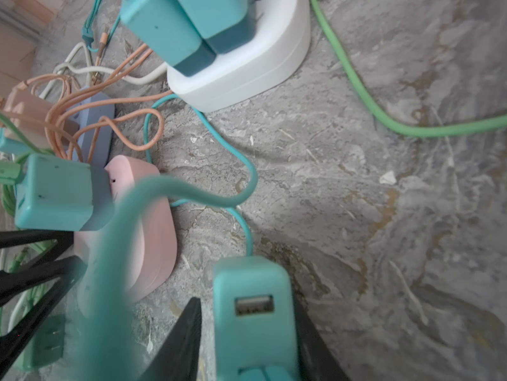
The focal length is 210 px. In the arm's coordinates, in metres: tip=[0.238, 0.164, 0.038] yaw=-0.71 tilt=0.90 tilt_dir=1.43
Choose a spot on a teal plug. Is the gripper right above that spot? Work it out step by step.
Teal plug: pixel (256, 339)
Going straight down, the gripper lands at: (262, 294)
Offset right in the picture ≈ 0.023 m, ignoring height (the point only appears left of the landing spot because of the viewpoint)
Offset up in the picture ≈ 0.000 m
Picture right, in the arm's axes = (cos(yaw), sin(yaw)) = (cos(-0.71), sin(-0.71)) = (0.758, -0.652)
Picture up, in the arm's axes = (-sin(yaw), cos(yaw)) = (0.652, 0.758)
Move = offset right * picture right + offset up * picture up = 0.023 * (0.758, -0.652) + 0.000 * (0.652, 0.758) = (0.017, -0.015) m
Target = tip + move = (0.238, 0.164) + (0.017, -0.015) = (0.255, 0.149) m
Length of the move = sqrt(0.017^2 + (-0.015)^2) = 0.023 m
Lined up (within 0.02 m)? 0.023 >= 0.02, so no
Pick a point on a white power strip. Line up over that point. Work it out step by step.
White power strip: pixel (248, 70)
Going straight down, the gripper lands at: (262, 294)
Offset right in the picture ≈ 0.007 m, ignoring height (the point only appears left of the landing spot because of the viewpoint)
Offset up in the picture ≈ 0.114 m
Picture right, in the arm's axes = (cos(yaw), sin(yaw)) = (cos(-0.71), sin(-0.71)) = (0.758, -0.652)
Picture up, in the arm's axes = (-sin(yaw), cos(yaw)) = (0.652, 0.758)
Move = offset right * picture right + offset up * picture up = 0.007 * (0.758, -0.652) + 0.114 * (0.652, 0.758) = (0.080, 0.082) m
Target = tip + move = (0.238, 0.164) + (0.080, 0.082) = (0.318, 0.246) m
Length of the move = sqrt(0.080^2 + 0.082^2) = 0.115 m
Lined up already (within 0.02 m)? 0.115 >= 0.02, so no
